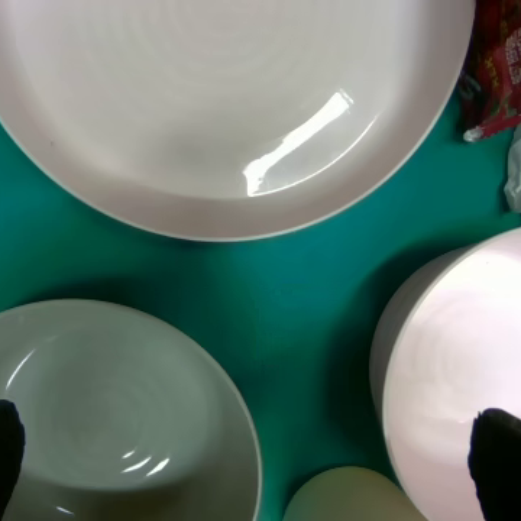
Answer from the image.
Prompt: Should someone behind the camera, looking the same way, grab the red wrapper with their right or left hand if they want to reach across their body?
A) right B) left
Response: B

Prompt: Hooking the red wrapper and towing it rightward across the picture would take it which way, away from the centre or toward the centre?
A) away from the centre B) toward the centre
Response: A

